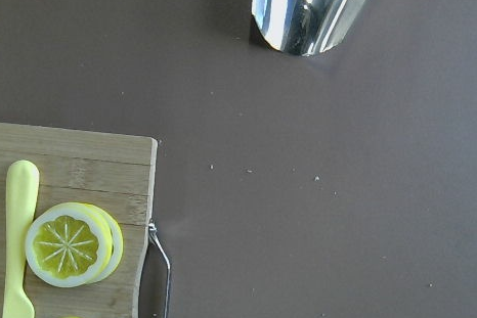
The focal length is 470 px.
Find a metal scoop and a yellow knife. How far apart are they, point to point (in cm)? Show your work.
Metal scoop: at (306, 9), depth ≈ 33.6 cm
Yellow knife: at (24, 173), depth ≈ 33.4 cm
Offset in the image plane ≈ 23.2 cm
Depth offset = 33.6 − 33.4 = 0.2 cm
Straight-line distance = √(offset in the image plane² + depth offset²) = √(23.2² + 0.2²) = 23.2 cm
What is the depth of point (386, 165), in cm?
36.1
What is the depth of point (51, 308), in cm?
34.8
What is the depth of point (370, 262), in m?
0.366
